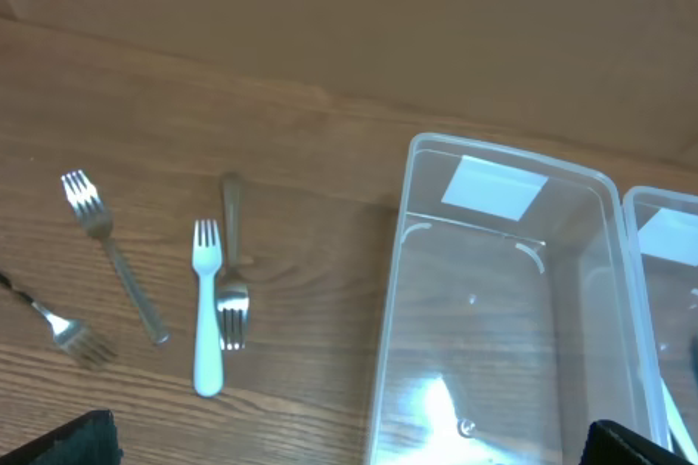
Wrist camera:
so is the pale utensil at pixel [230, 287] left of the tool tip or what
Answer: Yes.
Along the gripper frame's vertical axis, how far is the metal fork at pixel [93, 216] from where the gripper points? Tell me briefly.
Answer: You'd move 76 millimeters down.
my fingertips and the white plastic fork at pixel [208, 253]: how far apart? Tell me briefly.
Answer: Around 359 millimeters, I'd say.
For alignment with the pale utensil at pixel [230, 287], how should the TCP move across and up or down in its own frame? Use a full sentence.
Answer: It's 105 millimeters to the left and 125 millimeters down in the gripper's frame.
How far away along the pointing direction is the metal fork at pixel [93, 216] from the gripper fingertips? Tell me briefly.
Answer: That'd be 336 millimeters.
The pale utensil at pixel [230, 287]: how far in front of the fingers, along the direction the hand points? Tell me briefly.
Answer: 293 millimeters along the approach axis.
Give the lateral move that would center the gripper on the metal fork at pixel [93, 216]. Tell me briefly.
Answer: From here, 234 millimeters to the left.
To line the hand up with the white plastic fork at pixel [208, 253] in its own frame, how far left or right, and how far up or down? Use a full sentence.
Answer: It's 129 millimeters to the left and 105 millimeters down in the gripper's frame.
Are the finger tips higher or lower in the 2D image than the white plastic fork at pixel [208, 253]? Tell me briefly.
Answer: The finger tips are lower in the 2D image.
